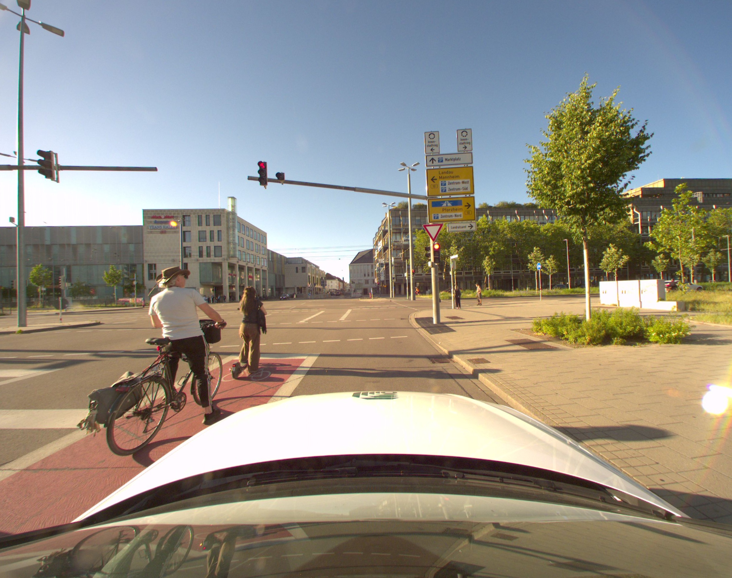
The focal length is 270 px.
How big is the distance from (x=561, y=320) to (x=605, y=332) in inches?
35.8

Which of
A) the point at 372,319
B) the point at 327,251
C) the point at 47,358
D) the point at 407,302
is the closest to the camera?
the point at 47,358

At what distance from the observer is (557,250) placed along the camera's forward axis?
57.1 meters

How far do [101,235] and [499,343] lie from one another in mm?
82431

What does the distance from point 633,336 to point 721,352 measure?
5.37ft

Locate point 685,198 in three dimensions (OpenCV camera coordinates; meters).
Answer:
(19.97, -5.58, 17.41)

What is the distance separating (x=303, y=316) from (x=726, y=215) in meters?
93.4

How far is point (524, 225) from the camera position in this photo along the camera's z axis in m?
56.9

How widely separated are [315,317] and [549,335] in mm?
11202

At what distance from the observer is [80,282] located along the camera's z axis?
2202 inches

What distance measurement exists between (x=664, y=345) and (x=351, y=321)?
9.90 m

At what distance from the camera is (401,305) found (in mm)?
23177

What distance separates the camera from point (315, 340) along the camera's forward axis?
26.9 ft

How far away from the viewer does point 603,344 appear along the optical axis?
20.0 feet

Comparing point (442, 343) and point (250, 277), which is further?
point (250, 277)

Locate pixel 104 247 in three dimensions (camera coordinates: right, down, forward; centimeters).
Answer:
(-5814, -853, 5981)

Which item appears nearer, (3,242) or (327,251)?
(327,251)

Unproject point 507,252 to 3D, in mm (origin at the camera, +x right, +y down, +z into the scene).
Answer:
(29794, -7469, 59779)

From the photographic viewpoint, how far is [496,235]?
61.9 meters

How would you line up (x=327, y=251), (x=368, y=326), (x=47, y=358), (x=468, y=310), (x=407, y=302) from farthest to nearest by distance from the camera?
1. (x=327, y=251)
2. (x=407, y=302)
3. (x=468, y=310)
4. (x=368, y=326)
5. (x=47, y=358)

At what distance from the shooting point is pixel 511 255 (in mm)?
69088

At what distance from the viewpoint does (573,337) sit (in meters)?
6.46

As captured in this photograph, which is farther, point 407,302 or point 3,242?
point 3,242
